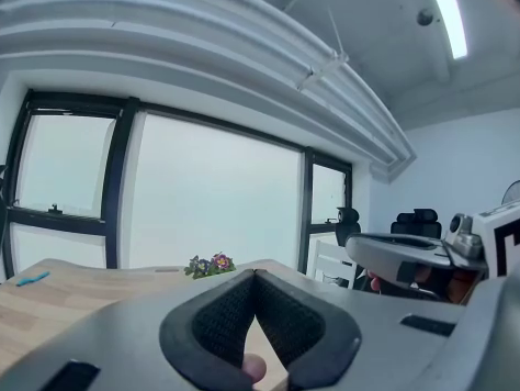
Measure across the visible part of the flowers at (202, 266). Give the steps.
True span ≈ 20.1 cm
Edge pixels: (183, 270), (232, 260)
Apparent span = √((232 − 183)² + (270 − 260)²) = 50 px
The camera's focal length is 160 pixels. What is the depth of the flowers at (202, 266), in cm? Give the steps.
Depth = focal length × true span ÷ apparent span = 160 × 20.1 ÷ 50 = 64.3 cm
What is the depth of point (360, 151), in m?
1.797
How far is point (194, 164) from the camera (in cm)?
123.1
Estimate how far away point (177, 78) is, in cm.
85.4
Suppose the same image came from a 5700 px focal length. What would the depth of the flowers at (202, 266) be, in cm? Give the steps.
Depth = focal length × true span ÷ apparent span = 5700 × 20.1 ÷ 50 = 2291.4 cm
